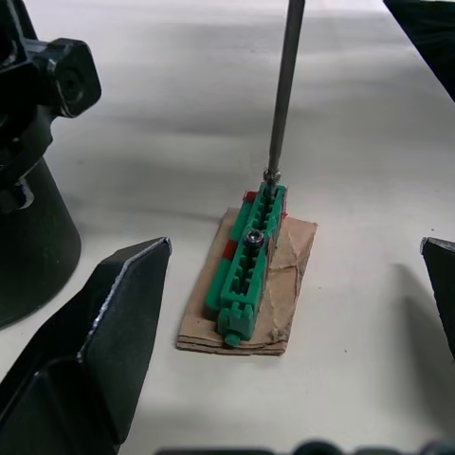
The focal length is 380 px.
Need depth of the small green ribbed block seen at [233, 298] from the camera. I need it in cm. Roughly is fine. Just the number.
9
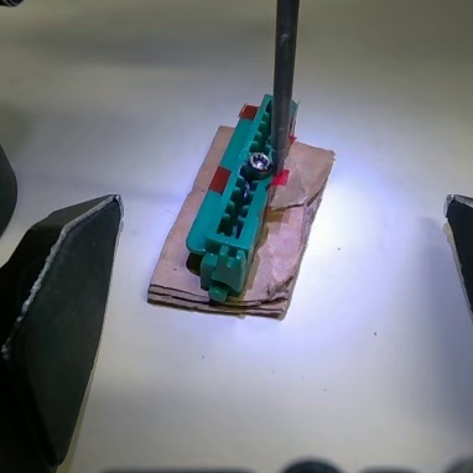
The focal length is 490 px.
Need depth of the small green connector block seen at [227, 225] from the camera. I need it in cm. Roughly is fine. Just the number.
9
